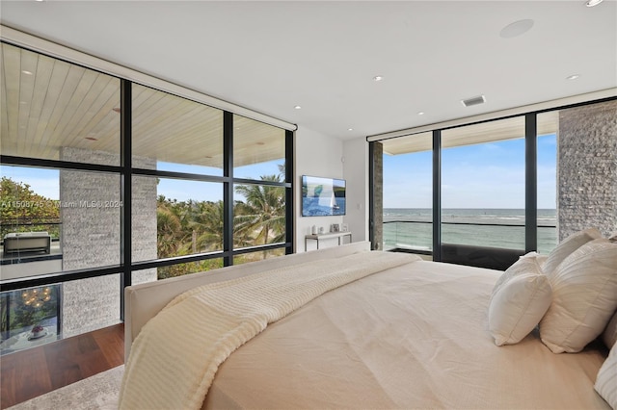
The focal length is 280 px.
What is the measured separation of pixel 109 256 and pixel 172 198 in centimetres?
85

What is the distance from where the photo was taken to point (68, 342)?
98.3 inches

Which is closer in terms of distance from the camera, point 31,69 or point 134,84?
point 31,69

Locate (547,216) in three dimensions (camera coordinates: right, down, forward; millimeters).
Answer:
(3159, 147, 3664)

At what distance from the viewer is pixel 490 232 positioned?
432 cm

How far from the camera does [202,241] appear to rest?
348 cm

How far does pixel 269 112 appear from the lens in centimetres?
398

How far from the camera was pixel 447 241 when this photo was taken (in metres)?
4.46

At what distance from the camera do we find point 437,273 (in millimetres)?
2248

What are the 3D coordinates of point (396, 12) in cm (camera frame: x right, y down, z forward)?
(61, -134, 192)

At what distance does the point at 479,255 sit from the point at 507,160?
1.47m

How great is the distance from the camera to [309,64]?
2611 millimetres

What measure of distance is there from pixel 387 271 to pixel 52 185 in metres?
2.99

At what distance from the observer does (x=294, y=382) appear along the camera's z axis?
2.91 feet

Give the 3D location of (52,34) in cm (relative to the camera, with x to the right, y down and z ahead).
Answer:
(-200, -133, 216)

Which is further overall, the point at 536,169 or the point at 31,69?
the point at 536,169

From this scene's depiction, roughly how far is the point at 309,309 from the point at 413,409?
741mm

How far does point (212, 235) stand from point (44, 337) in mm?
1757

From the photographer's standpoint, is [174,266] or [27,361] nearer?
[27,361]

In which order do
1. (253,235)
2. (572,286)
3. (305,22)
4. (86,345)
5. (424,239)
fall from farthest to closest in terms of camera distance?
1. (424,239)
2. (253,235)
3. (86,345)
4. (305,22)
5. (572,286)

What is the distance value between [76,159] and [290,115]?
261 cm

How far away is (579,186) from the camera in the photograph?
3.47m

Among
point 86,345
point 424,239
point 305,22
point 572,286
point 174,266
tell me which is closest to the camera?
point 572,286
